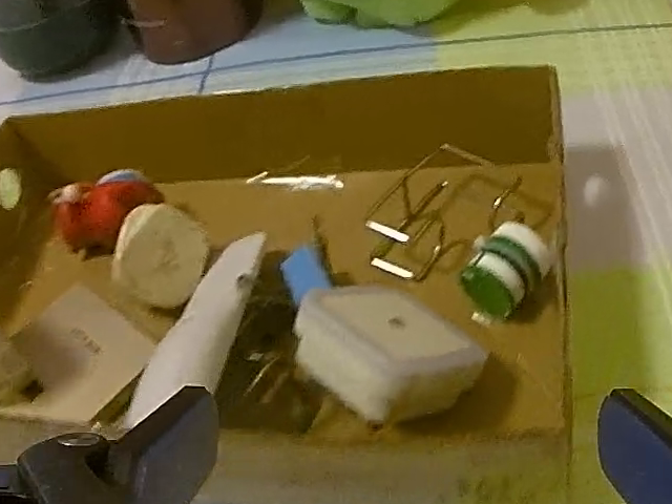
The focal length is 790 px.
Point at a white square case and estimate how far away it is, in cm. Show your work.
Location: (391, 354)
Opposite edges: (304, 299), (454, 403)
Size in the image = sqrt((454 - 304)^2 + (403 - 299)^2) = 183 px
Actual size ≈ 7.2 cm
Depth = focal length * actual size / size in the image = 790 * 7.2 / 183 = 31.1 cm
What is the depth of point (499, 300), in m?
0.345
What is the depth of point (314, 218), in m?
0.422
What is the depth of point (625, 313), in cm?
34.7
